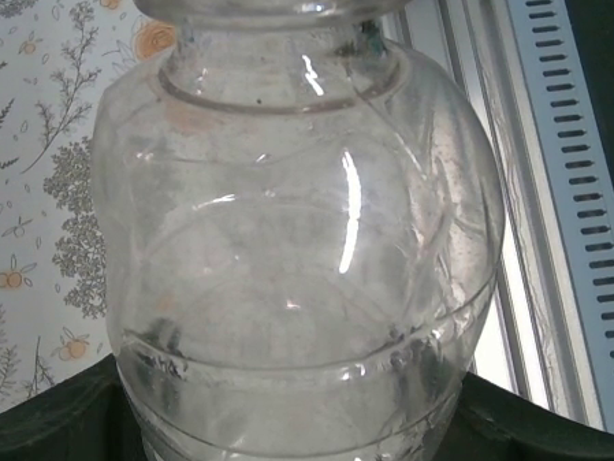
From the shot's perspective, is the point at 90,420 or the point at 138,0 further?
the point at 138,0

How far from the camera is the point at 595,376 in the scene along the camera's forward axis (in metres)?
0.33

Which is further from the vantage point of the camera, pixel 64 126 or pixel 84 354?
pixel 64 126

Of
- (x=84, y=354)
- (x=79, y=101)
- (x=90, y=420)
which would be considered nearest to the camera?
(x=90, y=420)

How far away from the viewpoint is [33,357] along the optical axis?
0.32 metres

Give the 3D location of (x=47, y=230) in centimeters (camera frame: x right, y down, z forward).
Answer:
(-16.7, 0.0, 33.7)

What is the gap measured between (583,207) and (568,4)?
0.15 meters

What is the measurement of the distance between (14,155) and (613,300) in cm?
39.6

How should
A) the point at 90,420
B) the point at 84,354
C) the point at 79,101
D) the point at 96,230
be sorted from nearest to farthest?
the point at 90,420 → the point at 84,354 → the point at 96,230 → the point at 79,101

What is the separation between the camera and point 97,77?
14.40 inches

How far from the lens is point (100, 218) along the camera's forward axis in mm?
336

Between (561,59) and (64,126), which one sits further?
(561,59)

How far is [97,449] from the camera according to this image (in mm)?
85

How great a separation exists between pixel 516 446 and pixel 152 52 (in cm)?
36.5

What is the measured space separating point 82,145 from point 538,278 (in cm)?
30.6

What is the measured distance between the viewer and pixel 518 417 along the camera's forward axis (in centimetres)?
8.2

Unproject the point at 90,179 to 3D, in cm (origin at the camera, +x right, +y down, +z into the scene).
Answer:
(-14.2, -3.3, 34.6)

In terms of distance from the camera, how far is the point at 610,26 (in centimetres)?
38.9

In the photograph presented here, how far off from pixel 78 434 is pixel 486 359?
291 millimetres

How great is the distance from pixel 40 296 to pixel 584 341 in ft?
1.11

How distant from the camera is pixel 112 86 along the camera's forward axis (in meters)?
0.36

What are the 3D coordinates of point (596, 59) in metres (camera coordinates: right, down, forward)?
(0.197, -0.116, 0.382)

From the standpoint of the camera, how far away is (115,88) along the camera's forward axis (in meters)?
0.36
